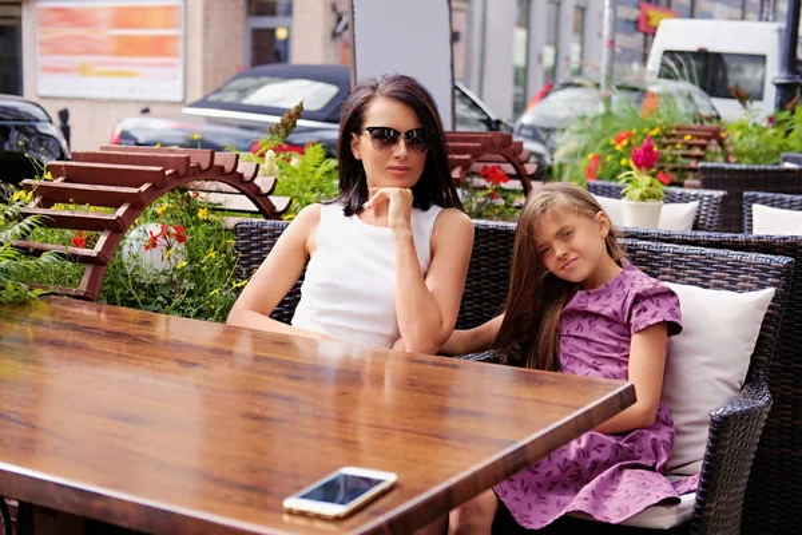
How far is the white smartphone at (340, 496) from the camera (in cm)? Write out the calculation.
Edges: (283, 508), (397, 477)
Real size across the view ≈ 14.4 cm
Size in the image = sqrt((397 - 283)^2 + (508 - 477)^2) = 118 px
Focal length ≈ 1230 px
Depth = focal length * real size / size in the image = 1230 * 14.4 / 118 = 150.1 cm
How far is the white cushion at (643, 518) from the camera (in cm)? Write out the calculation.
Edges: (570, 515), (697, 493)
Real size across the view ≈ 25.4 cm
Size in the image = sqrt((697 - 570)^2 + (515 - 493)^2) = 129 px
Depth = focal length * real size / size in the image = 1230 * 25.4 / 129 = 242.2 cm
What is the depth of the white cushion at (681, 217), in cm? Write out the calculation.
Edges: (660, 214), (696, 214)
Real size across the view ≈ 13.7 cm
Size in the image = 696 - 660 = 36 px
Depth = focal length * real size / size in the image = 1230 * 13.7 / 36 = 468.1 cm
